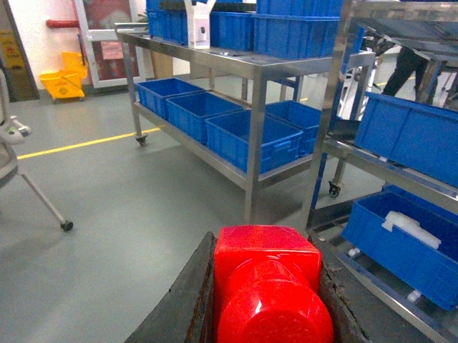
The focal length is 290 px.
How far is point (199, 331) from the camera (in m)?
0.07
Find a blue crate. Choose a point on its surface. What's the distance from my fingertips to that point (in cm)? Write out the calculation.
Where the fingertips would meet: pixel (257, 243), depth ≈ 10.1 cm
Blue crate: pixel (412, 133), depth ≈ 81.5 cm
Ahead = object depth - fingertip depth = 81.5 - 10.1 = 71.4 cm
Right of the fingertips ≈ 50.7 cm
Down from the fingertips ≈ -15.1 cm
Distance = √(ahead² + right² + down²) = √(71.4² + 50.7² + (-15.1)²) = 88.9 cm
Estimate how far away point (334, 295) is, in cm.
7.1
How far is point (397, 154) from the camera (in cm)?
85.8
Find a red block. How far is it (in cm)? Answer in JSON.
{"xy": [268, 267], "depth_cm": 7.6}
